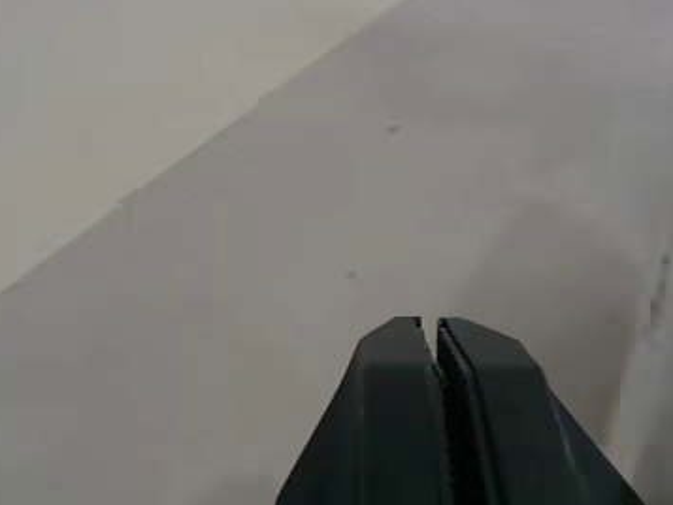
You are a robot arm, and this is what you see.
Input: the depth at the spot at pixel [474, 202]?
Output: 0.297m
Input: What distance is the spot at pixel [340, 49] from the camera at?
Output: 0.473m
Input: Camera-to-spot at pixel [385, 349] range?
Output: 0.082m
